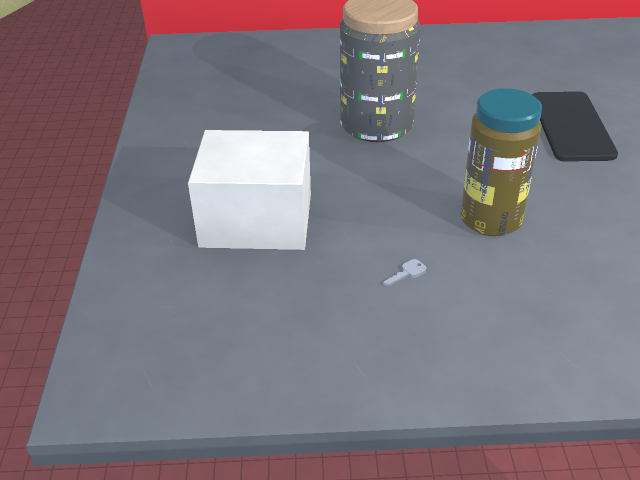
1. Compute the norm of the vector from the jar at pixel [500, 161] to the key at pixel [408, 270].
Roughly 129mm.
2. Kindly provide the distance between point [610, 257] and the box at pixel [251, 189].
Roughly 342mm.
3. Is the key at pixel [408, 270] nearer than 300mm to the camera or not? (yes/no)
No.
4. Depth estimate for the jar at pixel [500, 161], please.
Roughly 680mm.
5. What's the depth to point [233, 170]?
Roughly 700mm.
6. Along the viewing direction, how far away is the box at pixel [251, 189]?
Roughly 688mm.
7. Depth to point [156, 230], please.
Roughly 760mm.
